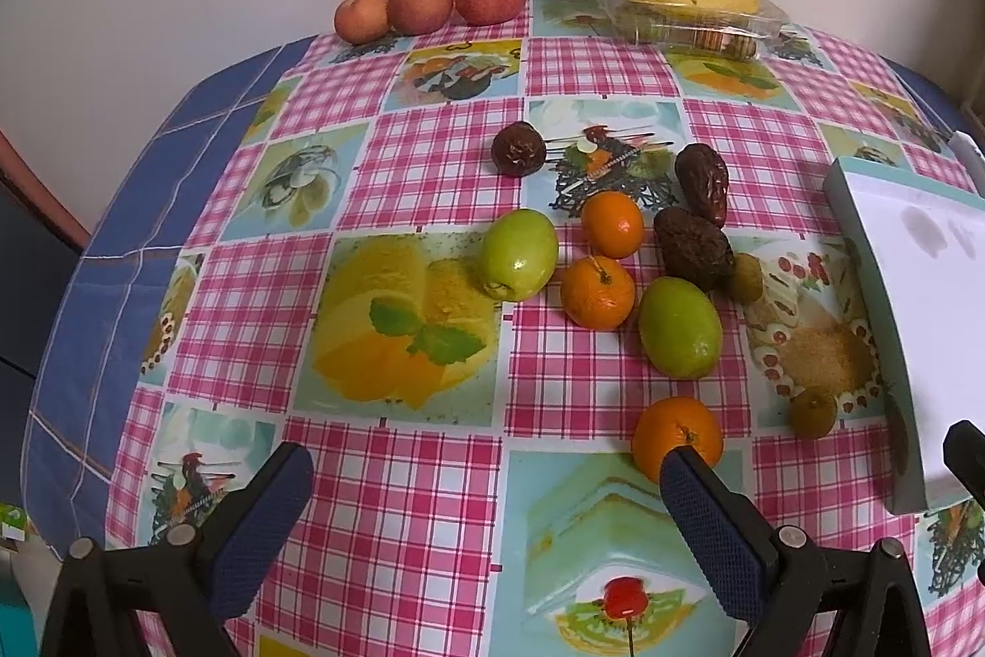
Q1. Which side edge of the image is the small brown fruit at (814, 410) not nearer to than the orange at (613, 226), right or left?
A1. Left

Q2. Should a gripper that must stay clear of the small brown fruit at (814, 410) avoid moving right from the orange at (613, 226), as seen by the camera?
A2. Yes

